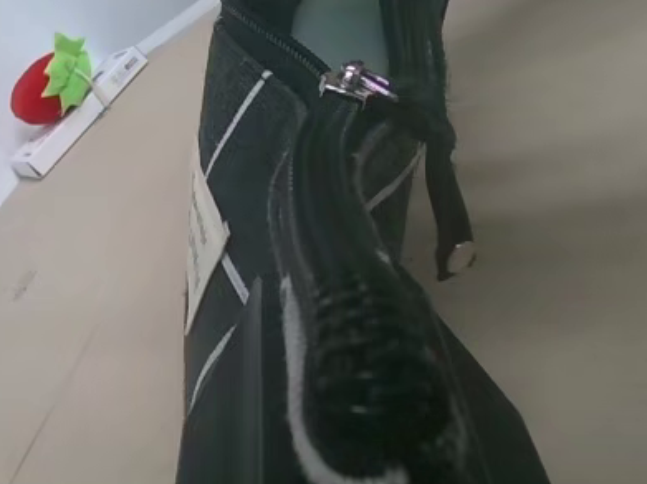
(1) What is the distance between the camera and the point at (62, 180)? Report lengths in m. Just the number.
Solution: 0.605
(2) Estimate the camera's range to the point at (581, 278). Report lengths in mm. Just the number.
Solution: 162
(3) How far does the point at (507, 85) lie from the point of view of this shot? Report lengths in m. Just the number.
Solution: 0.239
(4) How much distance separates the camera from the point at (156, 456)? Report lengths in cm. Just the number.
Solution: 21.8
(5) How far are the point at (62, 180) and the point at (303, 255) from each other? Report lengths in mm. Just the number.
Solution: 596
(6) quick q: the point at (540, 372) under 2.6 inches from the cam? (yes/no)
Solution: No
